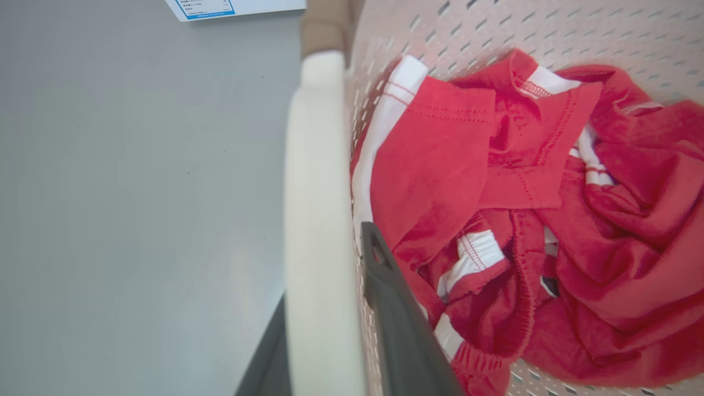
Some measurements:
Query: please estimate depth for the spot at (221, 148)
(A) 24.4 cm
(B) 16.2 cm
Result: (B)
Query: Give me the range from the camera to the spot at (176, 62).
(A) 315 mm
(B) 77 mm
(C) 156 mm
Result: (C)
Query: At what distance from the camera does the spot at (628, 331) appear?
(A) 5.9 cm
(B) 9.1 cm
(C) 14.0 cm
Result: (C)
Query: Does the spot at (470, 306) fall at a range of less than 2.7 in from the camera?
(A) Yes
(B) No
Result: (B)
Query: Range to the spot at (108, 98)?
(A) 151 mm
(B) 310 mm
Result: (A)
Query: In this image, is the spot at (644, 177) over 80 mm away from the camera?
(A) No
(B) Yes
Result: (B)
